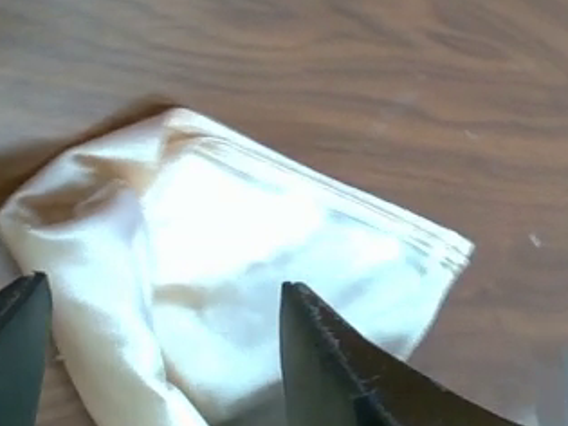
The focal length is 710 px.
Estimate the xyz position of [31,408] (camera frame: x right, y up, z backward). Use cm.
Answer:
(-4.6, -3.6, -12.6)

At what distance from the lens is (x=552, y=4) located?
0.340 meters

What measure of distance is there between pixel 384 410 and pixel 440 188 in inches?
10.62

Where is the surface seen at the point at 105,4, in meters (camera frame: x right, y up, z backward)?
(-0.054, 0.063, -0.205)

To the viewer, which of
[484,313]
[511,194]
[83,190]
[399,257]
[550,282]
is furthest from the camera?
[550,282]

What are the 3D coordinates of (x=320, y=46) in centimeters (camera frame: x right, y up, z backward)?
(1.3, 6.2, -26.3)

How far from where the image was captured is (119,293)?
22.2 cm

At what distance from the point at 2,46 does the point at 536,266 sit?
33.8 cm

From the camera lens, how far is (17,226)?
20.7 centimetres

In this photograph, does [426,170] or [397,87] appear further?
[426,170]

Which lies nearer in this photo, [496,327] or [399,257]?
[399,257]

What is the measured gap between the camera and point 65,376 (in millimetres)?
252

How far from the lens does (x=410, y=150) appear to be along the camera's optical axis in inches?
12.55

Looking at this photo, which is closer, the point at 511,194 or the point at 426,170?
the point at 426,170

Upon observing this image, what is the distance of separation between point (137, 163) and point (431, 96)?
0.471ft

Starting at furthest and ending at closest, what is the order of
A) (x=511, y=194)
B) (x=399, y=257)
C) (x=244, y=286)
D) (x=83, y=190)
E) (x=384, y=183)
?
1. (x=511, y=194)
2. (x=399, y=257)
3. (x=384, y=183)
4. (x=244, y=286)
5. (x=83, y=190)

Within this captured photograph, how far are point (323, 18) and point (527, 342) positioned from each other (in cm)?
28.7

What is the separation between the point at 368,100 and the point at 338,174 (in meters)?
0.033

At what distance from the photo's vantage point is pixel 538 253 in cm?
42.5

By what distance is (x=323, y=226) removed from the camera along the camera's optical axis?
30.4cm

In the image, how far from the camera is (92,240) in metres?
0.211

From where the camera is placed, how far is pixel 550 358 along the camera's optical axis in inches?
19.31

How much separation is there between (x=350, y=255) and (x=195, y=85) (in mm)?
121
